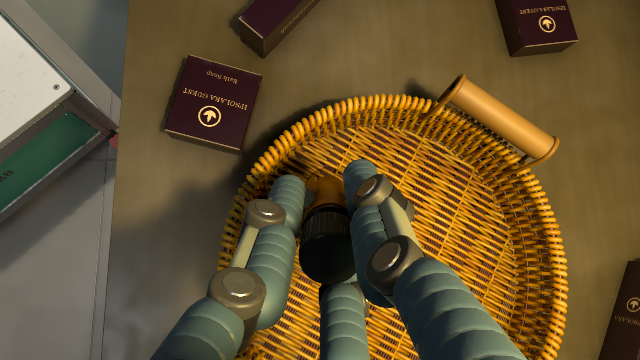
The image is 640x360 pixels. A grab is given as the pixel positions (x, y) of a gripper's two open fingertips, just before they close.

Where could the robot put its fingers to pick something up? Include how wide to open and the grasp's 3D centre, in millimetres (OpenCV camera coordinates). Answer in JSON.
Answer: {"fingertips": [[153, 117], [276, 105]], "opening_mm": 77, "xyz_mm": [-67, -45, 246]}

